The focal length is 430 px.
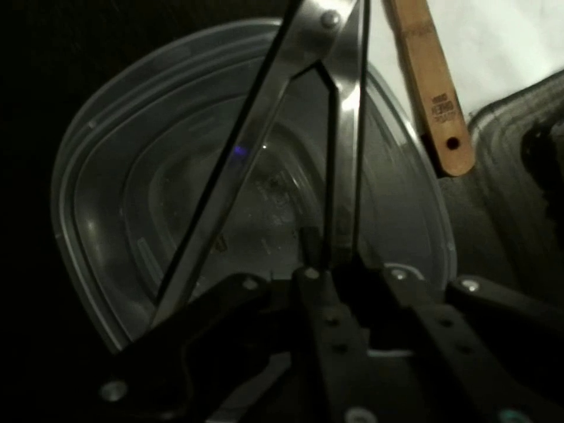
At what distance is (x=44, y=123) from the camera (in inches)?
9.65

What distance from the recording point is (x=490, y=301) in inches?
4.62

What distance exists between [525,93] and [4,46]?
1.030 feet

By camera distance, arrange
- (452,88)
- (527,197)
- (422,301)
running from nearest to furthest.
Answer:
(422,301) < (452,88) < (527,197)

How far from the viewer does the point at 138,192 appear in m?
0.245

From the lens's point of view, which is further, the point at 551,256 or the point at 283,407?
the point at 551,256

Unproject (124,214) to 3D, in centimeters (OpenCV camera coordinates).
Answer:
(-8.7, 0.2, 23.3)

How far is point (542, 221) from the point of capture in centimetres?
29.7

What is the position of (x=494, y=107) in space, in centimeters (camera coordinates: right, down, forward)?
(13.3, -6.5, 28.1)

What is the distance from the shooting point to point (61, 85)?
24.3 centimetres

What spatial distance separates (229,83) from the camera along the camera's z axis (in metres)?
0.211

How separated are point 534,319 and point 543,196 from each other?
21.7 cm

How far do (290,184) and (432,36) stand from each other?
12.1cm

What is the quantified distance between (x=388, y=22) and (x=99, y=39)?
170mm

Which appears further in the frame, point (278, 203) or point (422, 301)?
point (278, 203)

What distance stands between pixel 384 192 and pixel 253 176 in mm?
82

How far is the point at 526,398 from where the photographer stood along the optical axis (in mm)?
77

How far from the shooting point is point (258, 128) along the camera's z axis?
145 mm

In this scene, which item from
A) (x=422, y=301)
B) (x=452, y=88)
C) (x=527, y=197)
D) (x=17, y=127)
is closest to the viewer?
(x=422, y=301)

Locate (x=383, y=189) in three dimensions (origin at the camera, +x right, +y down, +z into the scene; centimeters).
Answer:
(6.3, -1.4, 27.3)

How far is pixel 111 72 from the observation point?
0.246 m

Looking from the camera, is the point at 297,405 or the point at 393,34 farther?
the point at 393,34
